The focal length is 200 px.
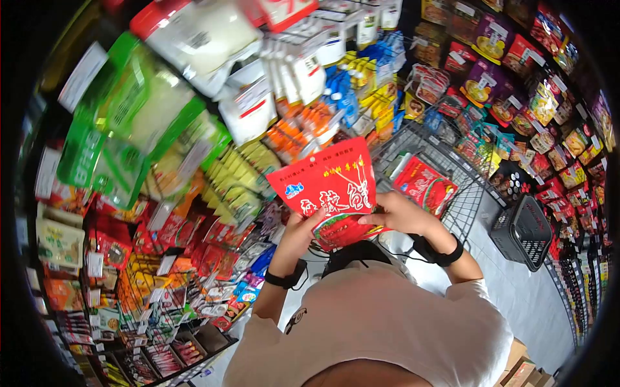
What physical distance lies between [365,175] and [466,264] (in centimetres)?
26.3

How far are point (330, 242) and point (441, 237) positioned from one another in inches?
9.11

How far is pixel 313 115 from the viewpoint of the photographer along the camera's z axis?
2.275 feet

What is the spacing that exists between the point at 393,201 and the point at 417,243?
0.436ft

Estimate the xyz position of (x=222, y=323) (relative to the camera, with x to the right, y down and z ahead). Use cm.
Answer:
(-78.2, 102.9, 124.5)

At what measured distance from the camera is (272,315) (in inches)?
15.30

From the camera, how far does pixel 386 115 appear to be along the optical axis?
1058 millimetres

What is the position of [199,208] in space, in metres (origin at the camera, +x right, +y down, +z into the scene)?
(-0.486, 0.047, 0.714)

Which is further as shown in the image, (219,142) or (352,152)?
(219,142)

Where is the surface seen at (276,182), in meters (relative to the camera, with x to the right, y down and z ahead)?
(-0.072, -0.027, 0.345)

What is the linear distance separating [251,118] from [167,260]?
0.484 meters

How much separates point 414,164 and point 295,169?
612mm

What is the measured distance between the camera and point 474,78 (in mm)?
675

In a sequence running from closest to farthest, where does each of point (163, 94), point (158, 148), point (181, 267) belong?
point (163, 94)
point (158, 148)
point (181, 267)

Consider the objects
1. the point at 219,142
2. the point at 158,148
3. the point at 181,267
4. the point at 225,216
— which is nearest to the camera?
the point at 158,148

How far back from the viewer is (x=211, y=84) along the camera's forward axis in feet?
0.847

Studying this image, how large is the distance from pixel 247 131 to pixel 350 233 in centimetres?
43.2

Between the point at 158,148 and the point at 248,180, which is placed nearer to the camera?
the point at 158,148

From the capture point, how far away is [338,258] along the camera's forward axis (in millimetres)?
568

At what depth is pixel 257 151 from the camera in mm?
688

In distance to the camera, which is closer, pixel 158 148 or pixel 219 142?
pixel 158 148

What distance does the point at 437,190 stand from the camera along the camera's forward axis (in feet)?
2.188

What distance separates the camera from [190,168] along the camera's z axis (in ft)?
1.114
